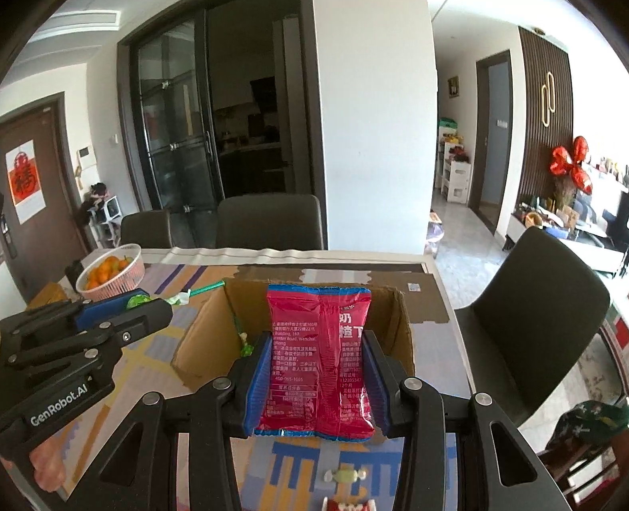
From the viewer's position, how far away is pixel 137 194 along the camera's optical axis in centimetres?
159.1

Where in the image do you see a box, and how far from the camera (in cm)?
[245, 347], 35.2 cm

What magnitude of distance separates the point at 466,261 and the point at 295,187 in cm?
153.3

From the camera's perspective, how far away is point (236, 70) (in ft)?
8.70

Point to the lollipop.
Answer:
(139,301)

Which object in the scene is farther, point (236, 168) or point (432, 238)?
point (236, 168)

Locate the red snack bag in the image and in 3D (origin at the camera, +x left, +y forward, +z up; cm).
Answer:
(319,355), at (-0.2, 10.5, -4.5)

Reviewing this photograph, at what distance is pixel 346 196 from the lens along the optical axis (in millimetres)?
1324

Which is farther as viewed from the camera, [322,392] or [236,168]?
[236,168]

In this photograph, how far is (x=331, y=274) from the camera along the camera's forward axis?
1.857 feet

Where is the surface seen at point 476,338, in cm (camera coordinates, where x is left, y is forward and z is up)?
(-49.3, 60.1, -24.4)

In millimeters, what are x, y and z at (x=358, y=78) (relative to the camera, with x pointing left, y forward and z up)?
(-211, 981, 879)

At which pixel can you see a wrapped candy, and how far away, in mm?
[345,475], 199 mm

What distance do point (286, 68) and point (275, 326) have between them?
156.9cm

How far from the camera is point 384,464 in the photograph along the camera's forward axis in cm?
21.1

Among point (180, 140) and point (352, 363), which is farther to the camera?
point (180, 140)

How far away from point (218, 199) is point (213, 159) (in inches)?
11.41

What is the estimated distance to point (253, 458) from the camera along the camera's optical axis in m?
0.23

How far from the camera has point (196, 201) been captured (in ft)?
5.51

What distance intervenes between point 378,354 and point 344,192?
1.29 metres

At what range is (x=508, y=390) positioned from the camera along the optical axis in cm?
43.2
